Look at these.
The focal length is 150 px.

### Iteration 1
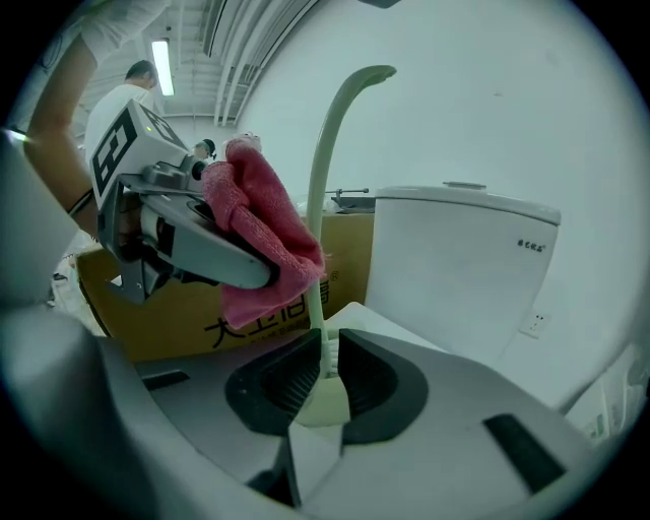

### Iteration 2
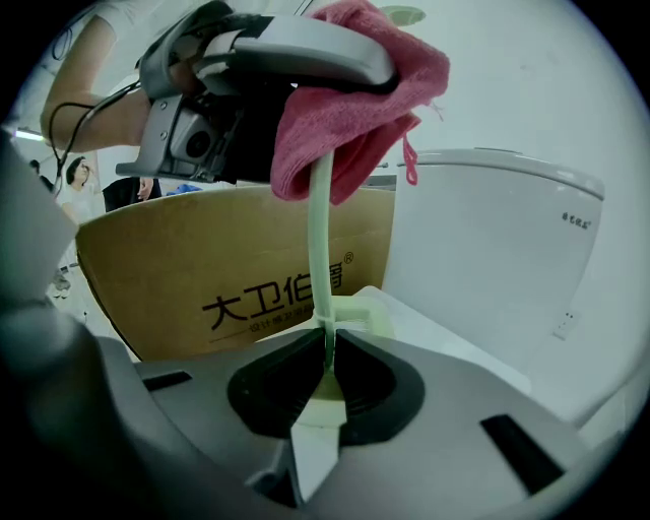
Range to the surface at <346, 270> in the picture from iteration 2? Roughly 43.5 centimetres.
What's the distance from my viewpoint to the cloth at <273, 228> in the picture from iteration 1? About 9.3 centimetres.
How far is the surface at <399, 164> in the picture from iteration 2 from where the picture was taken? It's about 26.2 centimetres away.
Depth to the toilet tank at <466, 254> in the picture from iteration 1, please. The toilet tank at <466, 254> in the picture from iteration 1 sits about 20.7 centimetres away.
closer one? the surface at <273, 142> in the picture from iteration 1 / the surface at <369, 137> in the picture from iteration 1 Pretty sure it's the surface at <369, 137> in the picture from iteration 1.
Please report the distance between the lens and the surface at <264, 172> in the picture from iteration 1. 8.5 centimetres.
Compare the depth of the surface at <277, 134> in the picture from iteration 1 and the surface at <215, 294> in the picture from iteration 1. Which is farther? I think the surface at <277, 134> in the picture from iteration 1.
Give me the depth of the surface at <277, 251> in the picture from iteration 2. The camera is 31.5 centimetres from the surface at <277, 251> in the picture from iteration 2.
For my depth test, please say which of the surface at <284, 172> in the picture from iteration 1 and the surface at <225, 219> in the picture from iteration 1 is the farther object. the surface at <284, 172> in the picture from iteration 1
